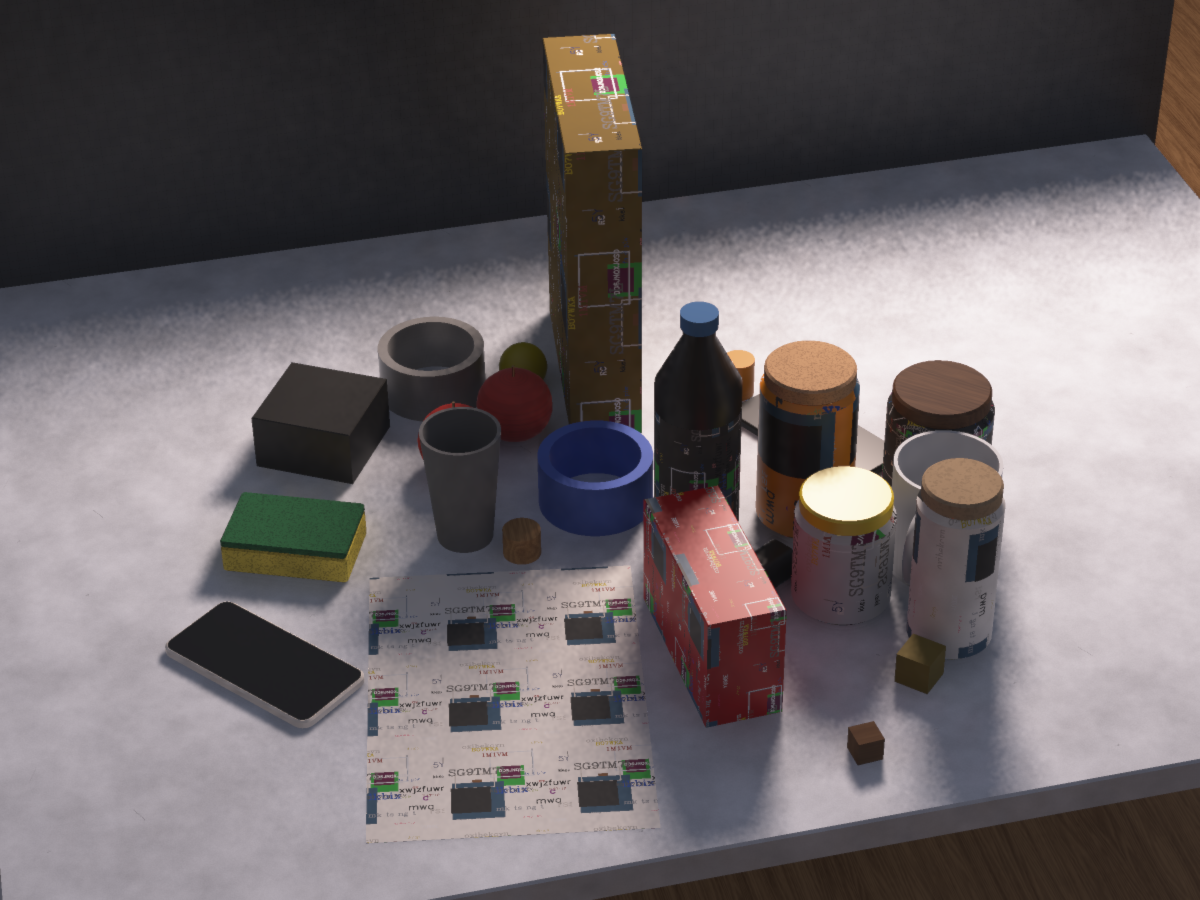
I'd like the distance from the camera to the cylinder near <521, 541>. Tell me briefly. 2.06 metres.
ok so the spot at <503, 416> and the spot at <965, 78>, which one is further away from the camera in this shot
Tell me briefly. Probably the spot at <965, 78>.
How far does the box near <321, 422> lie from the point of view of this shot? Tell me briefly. Estimated at 2.15 metres.
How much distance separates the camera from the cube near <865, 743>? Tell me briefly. Looks like 1.88 metres.
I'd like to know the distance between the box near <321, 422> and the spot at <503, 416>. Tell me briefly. I'd say 0.15 metres.
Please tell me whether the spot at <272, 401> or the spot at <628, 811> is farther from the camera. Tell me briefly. The spot at <272, 401> is deeper.
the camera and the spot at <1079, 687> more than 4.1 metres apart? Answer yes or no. no
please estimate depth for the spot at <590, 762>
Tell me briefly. Estimated at 1.89 metres.
